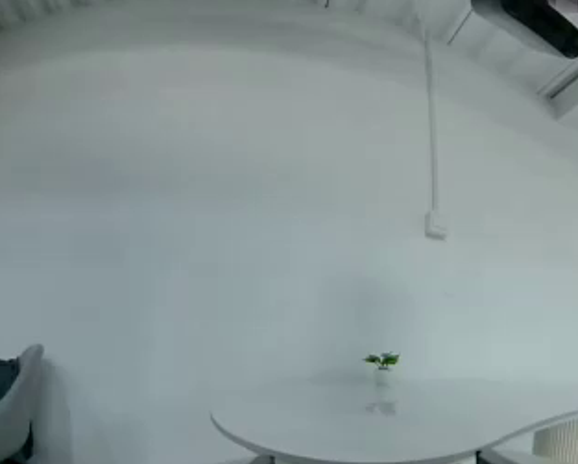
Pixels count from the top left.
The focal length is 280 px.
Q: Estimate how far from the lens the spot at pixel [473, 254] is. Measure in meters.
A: 0.912m
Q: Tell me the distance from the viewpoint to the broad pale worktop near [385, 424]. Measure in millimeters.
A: 305mm
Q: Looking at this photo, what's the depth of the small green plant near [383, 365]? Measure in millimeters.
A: 668mm
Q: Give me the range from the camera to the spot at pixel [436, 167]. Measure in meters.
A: 1.045m
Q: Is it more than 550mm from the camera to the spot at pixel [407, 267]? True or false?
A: true
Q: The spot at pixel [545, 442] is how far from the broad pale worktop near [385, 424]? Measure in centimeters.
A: 64.9cm
